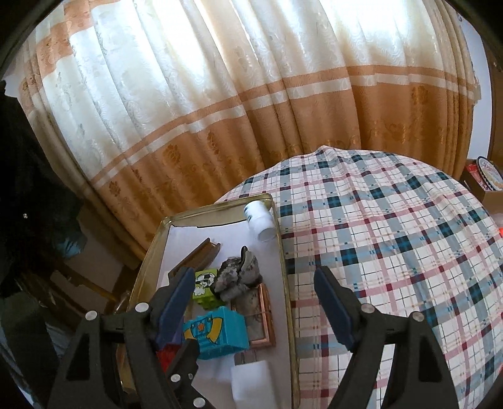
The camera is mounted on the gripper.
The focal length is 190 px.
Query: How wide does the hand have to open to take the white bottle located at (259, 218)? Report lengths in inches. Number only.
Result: 1.5
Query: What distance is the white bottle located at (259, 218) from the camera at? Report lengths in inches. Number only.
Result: 10.8
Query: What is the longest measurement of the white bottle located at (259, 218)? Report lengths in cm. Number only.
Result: 6.4
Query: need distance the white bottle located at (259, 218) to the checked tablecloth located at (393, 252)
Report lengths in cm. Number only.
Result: 19.1
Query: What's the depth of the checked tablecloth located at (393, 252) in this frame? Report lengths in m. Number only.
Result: 0.196
